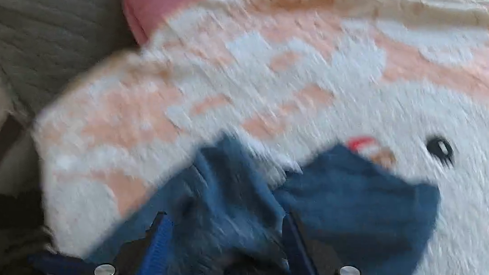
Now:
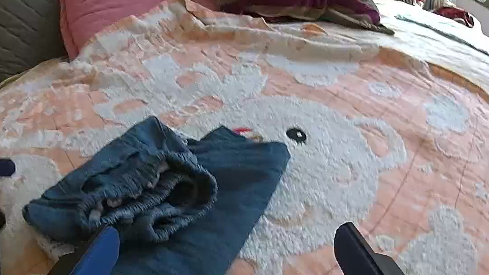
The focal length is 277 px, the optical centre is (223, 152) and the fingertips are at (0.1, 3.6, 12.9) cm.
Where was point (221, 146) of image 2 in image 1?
[339, 185]
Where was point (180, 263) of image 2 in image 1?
out of view
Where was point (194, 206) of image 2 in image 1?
out of view
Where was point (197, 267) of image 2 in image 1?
out of view
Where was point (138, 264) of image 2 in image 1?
out of view
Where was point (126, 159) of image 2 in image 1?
[182, 213]
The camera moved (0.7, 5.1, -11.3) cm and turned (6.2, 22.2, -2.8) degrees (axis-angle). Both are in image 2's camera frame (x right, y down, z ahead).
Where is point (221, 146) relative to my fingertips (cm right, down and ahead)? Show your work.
In image 1: (339, 185)
Lens distortion: small
With the camera's turn undone = (339, 185) rotated by (-6.2, -22.2, 2.8) degrees = (224, 215)
Parallax in y = 215 - 146 = 69 px
Pixels from centre = 215 - 152 = 63 px
Depth = (focal length × move down - pixels from centre × move ahead) / parallax = (277 × 5.1 - 63 × (-11.3)) / 69 = (1412.7 - (-711.9)) / 69 = 2124.6 / 69 = 30.8 cm
Right of the camera = (x - centre x) × depth / focal length = (221 - 223) × 30.8 / 277 = -0.2 cm
Down from the camera = (y - centre y) × depth / focal length = (146 - 152) × 30.8 / 277 = -0.7 cm
Offset = (right, down, depth) - fingertips = (-0.2, -0.7, 30.8) - (0.1, 3.6, 12.9) = (-0.3, -4.3, 17.9) cm
Between the fingers? no
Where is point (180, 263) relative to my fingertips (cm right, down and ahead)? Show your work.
In image 1: out of view, so can't triangulate
Depth ≈ 20.5 cm
Right of the camera ≈ -3.4 cm
Down from the camera ≈ 8.8 cm
Offset = (right, down, depth) - fingertips = (-3.4, 8.8, 20.5) - (0.1, 3.6, 12.9) = (-3.5, 5.2, 7.6) cm
Between the fingers? no
